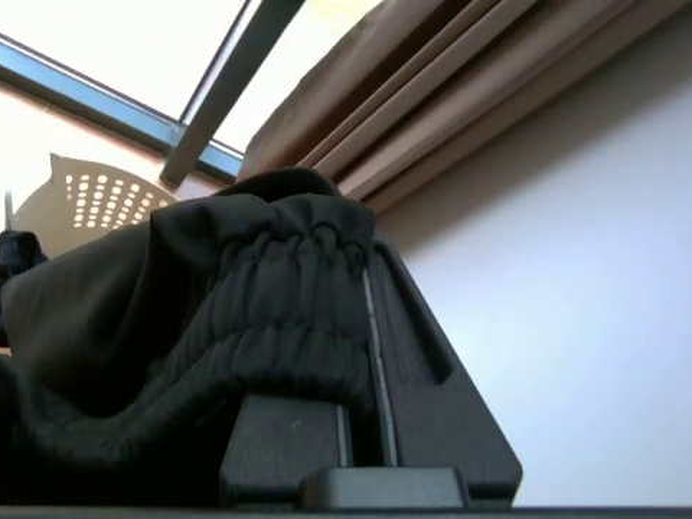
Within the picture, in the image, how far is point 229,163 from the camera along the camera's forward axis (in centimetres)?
141.4

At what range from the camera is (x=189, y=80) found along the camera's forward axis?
4.584 ft

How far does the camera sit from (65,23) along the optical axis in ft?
4.13

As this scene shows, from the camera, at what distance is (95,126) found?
1.23 meters

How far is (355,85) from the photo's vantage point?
3.200 feet

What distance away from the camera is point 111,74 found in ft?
4.31

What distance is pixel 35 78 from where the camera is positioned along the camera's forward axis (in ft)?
3.78

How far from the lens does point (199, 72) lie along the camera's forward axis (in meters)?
1.39
